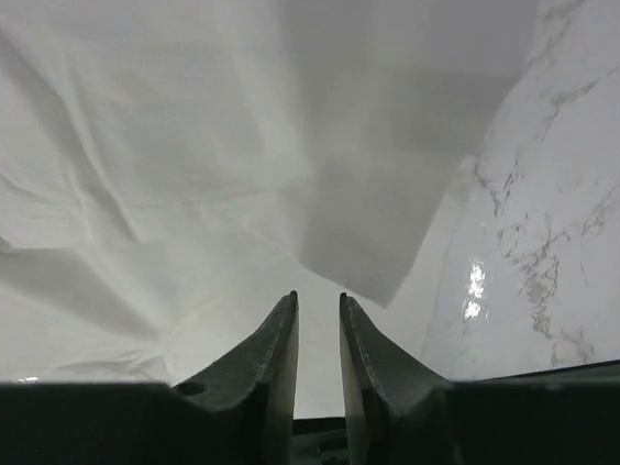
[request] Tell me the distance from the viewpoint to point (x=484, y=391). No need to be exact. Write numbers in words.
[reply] Thirty-four millimetres
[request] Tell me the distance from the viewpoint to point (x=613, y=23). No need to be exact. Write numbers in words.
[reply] One hundred forty-seven millimetres
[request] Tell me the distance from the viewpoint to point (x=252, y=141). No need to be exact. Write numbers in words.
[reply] One hundred sixty-three millimetres
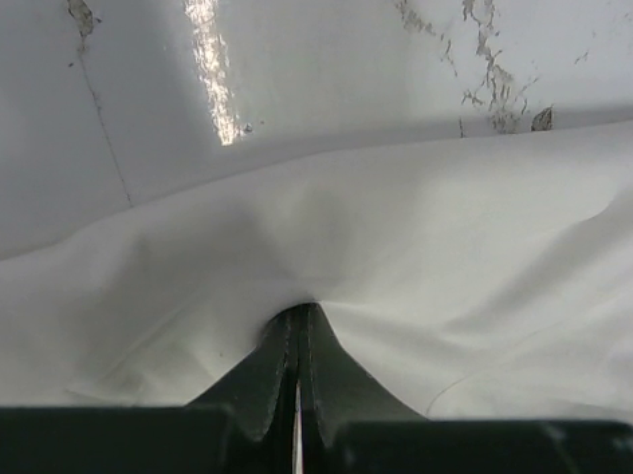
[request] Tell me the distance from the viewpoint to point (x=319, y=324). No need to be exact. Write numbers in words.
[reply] One hundred twenty millimetres
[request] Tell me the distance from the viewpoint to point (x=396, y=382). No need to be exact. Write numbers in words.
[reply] One hundred eighty-seven millimetres
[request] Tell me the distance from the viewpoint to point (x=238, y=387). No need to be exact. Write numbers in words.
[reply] Eighty-four millimetres
